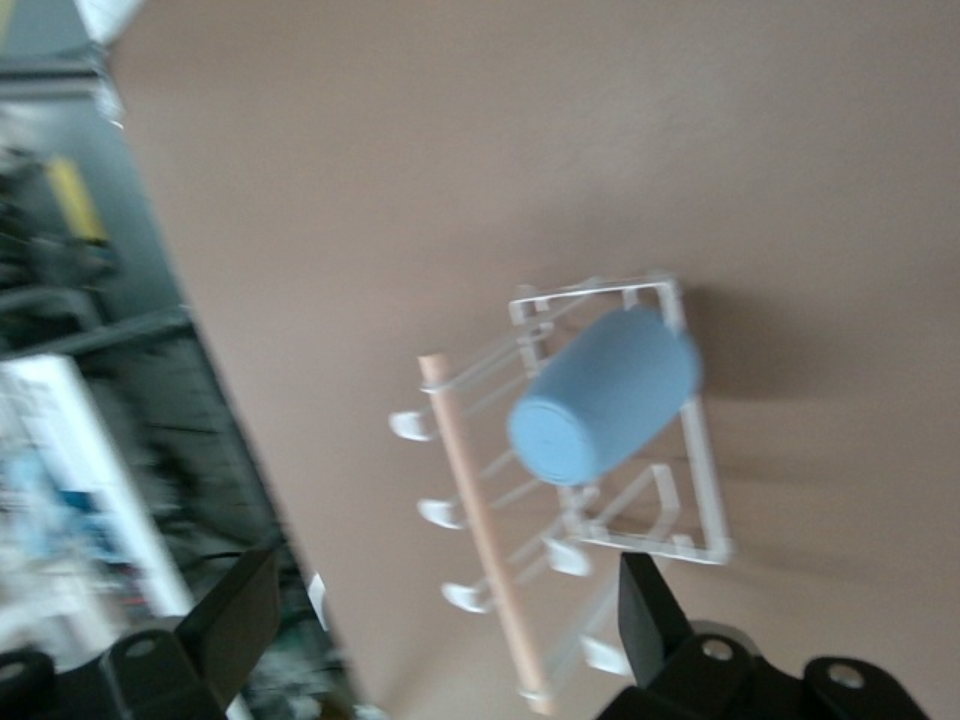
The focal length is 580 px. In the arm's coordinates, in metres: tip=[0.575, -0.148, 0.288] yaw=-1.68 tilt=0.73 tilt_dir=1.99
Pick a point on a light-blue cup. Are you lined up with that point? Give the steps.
Light-blue cup: pixel (603, 398)
Going straight down, the gripper lands at: (743, 306)
Gap right in the image ≈ -0.025 m
Gap up in the image ≈ -0.010 m
Image right, in the arm's axes = (cos(yaw), sin(yaw)) = (cos(-1.68), sin(-1.68)) = (-0.109, -0.994)
Image up, in the arm's axes = (-sin(yaw), cos(yaw)) = (0.994, -0.109)
Move = gap right · image right + gap up · image up = -0.025 · (-0.109, -0.994) + (-0.010) · (0.994, -0.109) = (-0.007, 0.026) m
New position = tip + move = (0.575, -0.148) + (-0.007, 0.026) = (0.568, -0.122) m
Length of the move = √((-0.007)² + 0.026²) = 0.027 m
Lined up (within 0.02 m)? 0.027 ≥ 0.02, so no
